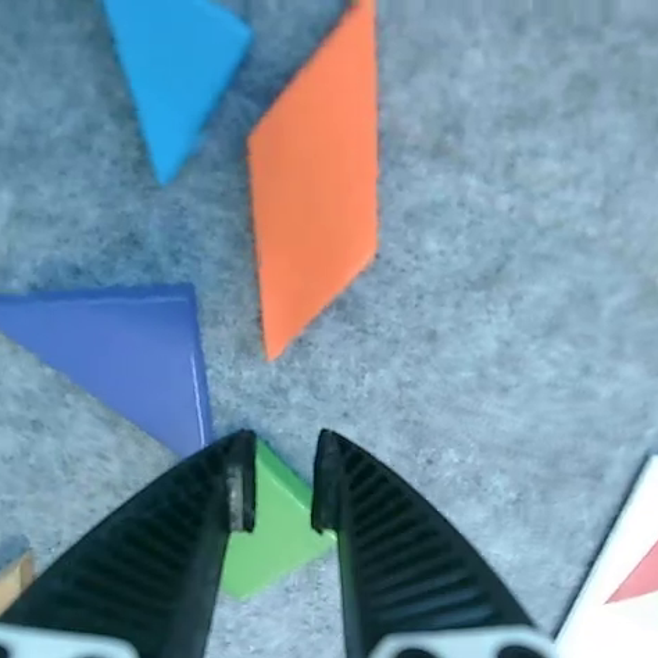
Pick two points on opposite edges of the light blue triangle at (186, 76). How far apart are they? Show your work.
True span ≈ 2.2 cm
Opposite edges: (132, 93), (244, 58)
Span in pixels = √((244 − 132)² + (93 − 58)²) = 117 px
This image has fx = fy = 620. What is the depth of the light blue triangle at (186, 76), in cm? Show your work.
Depth = focal length × true span / span in pixels = 620 × 2.2 / 117 = 11.7 cm
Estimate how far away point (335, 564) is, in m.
0.18
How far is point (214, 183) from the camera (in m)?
0.13
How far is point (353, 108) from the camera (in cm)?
11.9
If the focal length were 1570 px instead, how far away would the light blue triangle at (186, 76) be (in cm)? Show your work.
Depth = focal length × true span / span in pixels = 1570 × 2.2 / 117 = 29.5 cm
